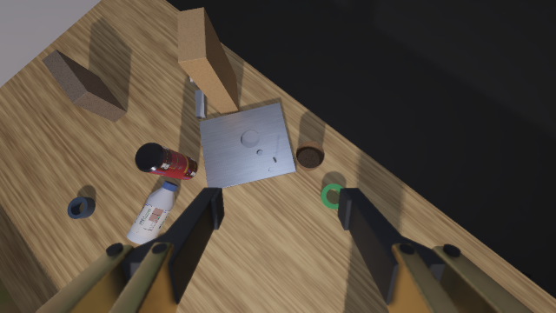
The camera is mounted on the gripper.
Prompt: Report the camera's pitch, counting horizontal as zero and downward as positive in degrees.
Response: ~77 deg.

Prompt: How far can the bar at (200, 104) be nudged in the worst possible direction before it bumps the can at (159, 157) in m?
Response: ~0.10 m.

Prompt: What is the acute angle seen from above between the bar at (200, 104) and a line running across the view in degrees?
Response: ~83 deg.

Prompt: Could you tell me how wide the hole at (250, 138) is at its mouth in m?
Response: ~0.04 m.

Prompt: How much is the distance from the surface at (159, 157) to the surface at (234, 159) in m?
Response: ~0.16 m.

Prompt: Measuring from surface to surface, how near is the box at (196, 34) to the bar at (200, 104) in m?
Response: ~0.04 m.

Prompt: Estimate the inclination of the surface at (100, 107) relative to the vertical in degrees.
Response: ~0 deg.

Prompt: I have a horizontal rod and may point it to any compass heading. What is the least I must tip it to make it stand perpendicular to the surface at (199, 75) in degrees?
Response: ~0 deg.

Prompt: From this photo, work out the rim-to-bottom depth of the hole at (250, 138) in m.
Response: ~0.01 m.

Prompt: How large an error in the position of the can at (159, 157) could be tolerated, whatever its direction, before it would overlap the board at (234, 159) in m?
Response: ~0.02 m.

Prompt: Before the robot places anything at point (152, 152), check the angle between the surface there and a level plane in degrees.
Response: ~0 deg.

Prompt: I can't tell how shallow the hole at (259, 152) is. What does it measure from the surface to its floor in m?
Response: ~0.01 m.

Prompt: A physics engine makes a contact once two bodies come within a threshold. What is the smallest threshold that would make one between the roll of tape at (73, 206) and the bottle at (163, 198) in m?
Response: ~0.13 m.

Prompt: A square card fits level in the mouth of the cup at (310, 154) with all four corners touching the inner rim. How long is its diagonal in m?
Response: ~0.06 m.

